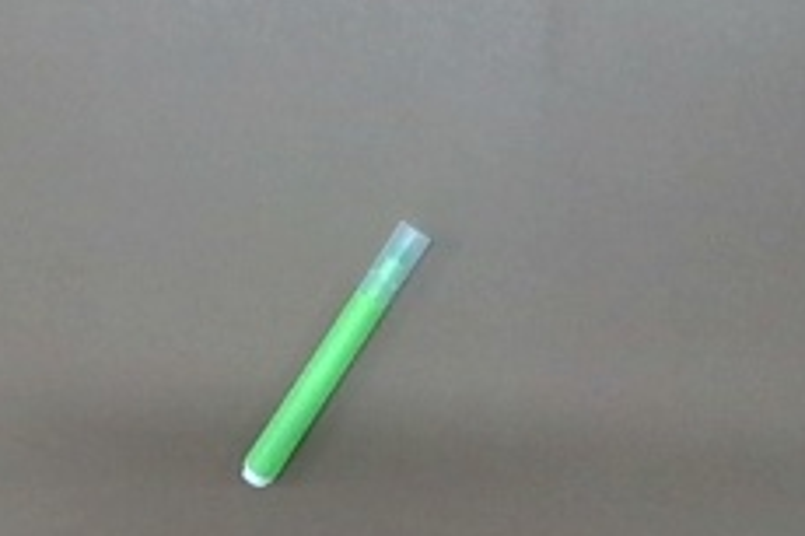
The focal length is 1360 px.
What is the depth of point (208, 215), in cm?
58.6
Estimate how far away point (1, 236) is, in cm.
59.3
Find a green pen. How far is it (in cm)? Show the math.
Pixel: (407, 243)
Edge pixels: (250, 485), (415, 233)
Span in the image = sqrt((415 - 250)^2 + (485 - 233)^2) = 301 px
Actual span ≈ 13.0 cm
Distance = focal length * actual span / span in the image = 1360 * 13.0 / 301 = 58.7 cm
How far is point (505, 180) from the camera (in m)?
0.58
